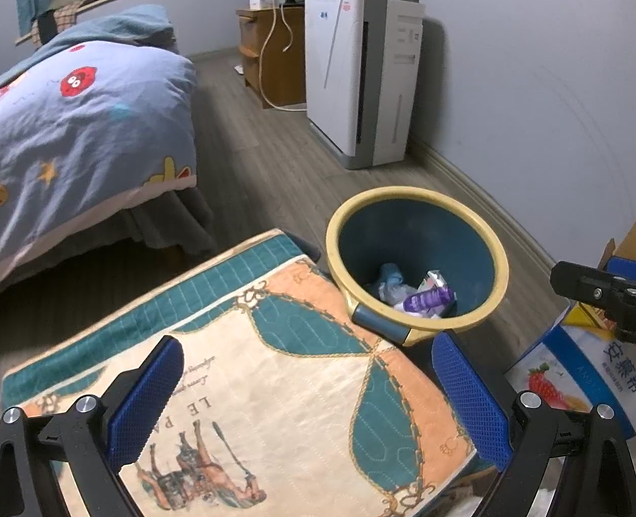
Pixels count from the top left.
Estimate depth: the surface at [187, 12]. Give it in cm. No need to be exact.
It's about 197cm away.
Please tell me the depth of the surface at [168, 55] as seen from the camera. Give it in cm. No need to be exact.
Roughly 41cm.
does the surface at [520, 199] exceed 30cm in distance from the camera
yes
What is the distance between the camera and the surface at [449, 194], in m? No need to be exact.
0.93m, roughly.
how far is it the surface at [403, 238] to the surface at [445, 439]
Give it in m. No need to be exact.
Just about 0.36m.
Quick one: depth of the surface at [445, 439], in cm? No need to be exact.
Roughly 26cm from the viewpoint.
